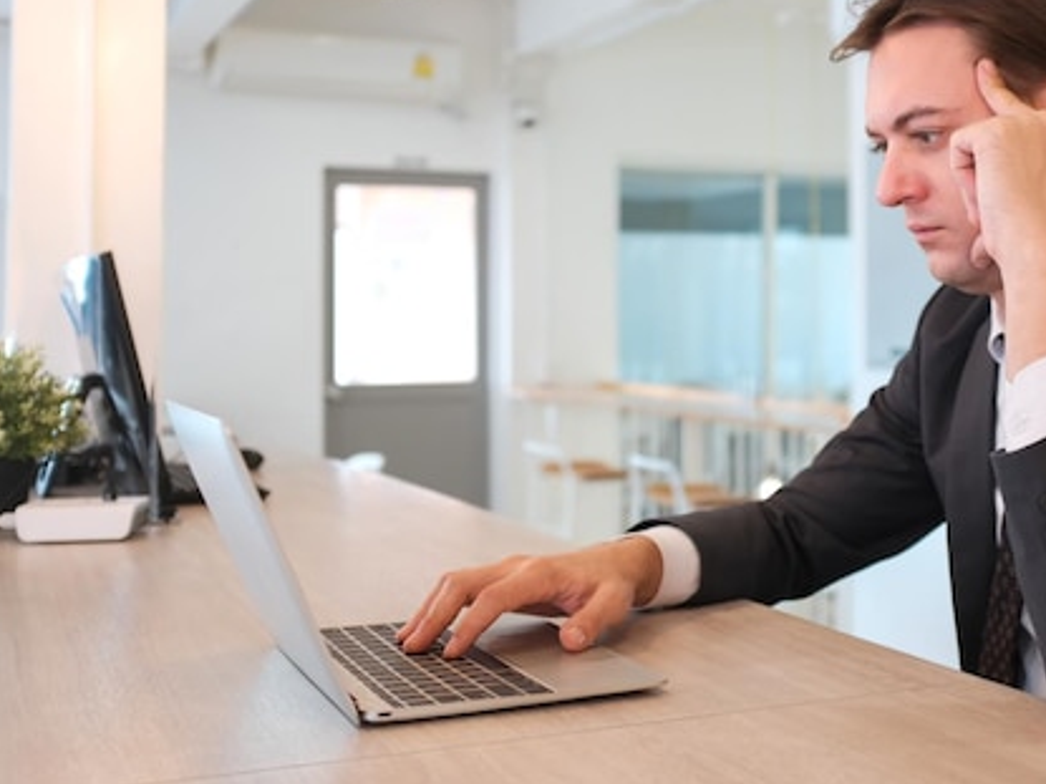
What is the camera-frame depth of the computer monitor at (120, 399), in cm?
216.2
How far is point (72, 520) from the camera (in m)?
2.03
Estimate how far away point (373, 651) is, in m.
1.16
